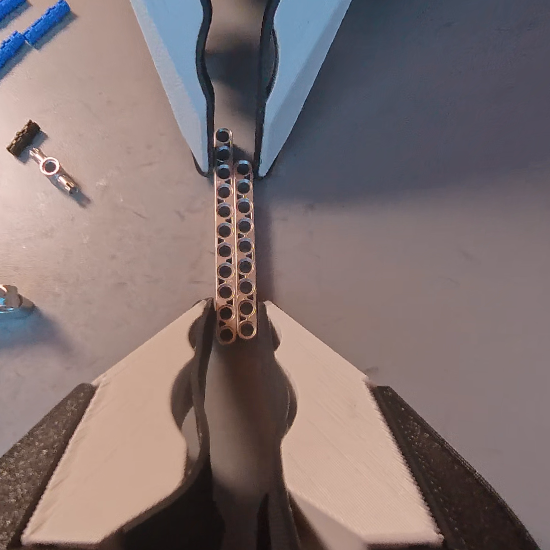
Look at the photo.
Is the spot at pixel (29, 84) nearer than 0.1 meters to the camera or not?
no
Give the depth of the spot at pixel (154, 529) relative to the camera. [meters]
0.058 meters
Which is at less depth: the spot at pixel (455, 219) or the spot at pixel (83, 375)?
the spot at pixel (83, 375)
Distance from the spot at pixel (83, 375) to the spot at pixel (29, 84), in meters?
0.129 meters
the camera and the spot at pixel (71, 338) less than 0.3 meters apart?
yes
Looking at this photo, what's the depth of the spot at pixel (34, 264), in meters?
0.156 meters
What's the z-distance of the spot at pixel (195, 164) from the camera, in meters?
0.174 meters
